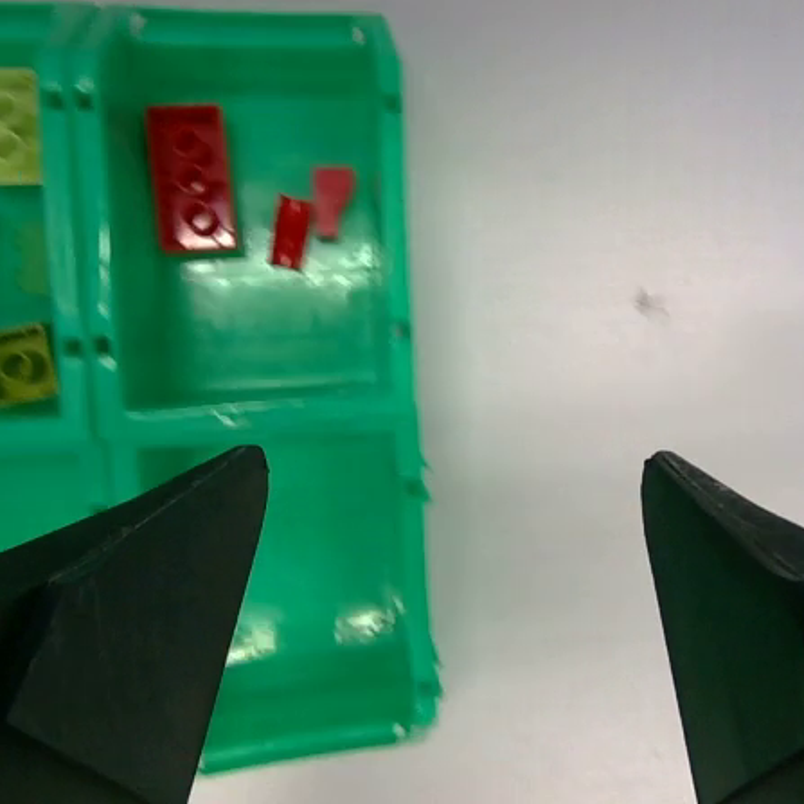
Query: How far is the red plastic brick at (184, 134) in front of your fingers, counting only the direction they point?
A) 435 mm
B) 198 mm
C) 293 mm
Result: B) 198 mm
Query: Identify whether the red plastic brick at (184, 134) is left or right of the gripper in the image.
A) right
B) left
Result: B) left
